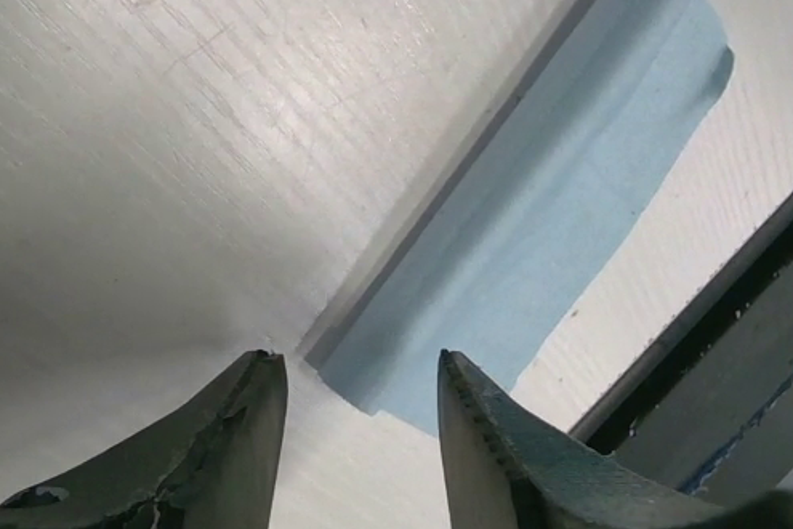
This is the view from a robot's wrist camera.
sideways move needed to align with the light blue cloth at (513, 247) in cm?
right 4.1 centimetres
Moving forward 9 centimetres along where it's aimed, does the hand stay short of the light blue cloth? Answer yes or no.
no
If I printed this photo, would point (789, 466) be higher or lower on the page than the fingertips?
lower
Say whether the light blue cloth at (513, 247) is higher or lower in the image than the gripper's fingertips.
higher
